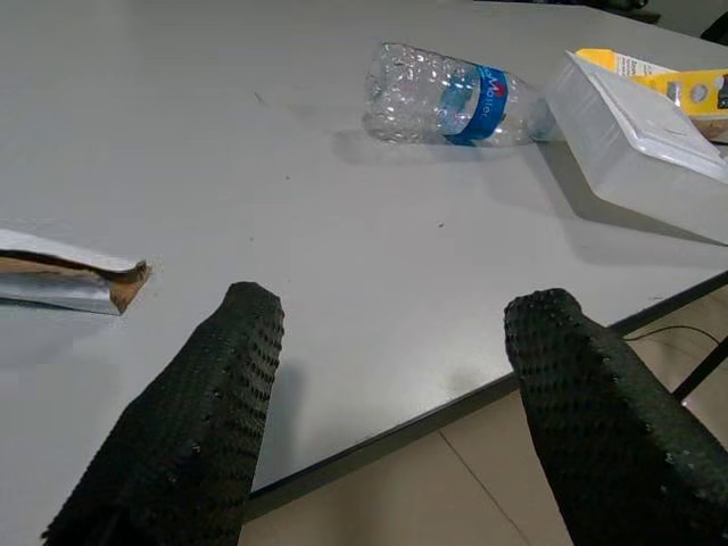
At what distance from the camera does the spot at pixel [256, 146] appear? 28.2 centimetres
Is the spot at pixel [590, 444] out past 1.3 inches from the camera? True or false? True
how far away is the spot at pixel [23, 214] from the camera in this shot 20.0 centimetres
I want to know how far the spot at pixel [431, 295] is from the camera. 19.8 centimetres
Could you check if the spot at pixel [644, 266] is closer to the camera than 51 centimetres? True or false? True
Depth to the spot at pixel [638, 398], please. 6.4 centimetres
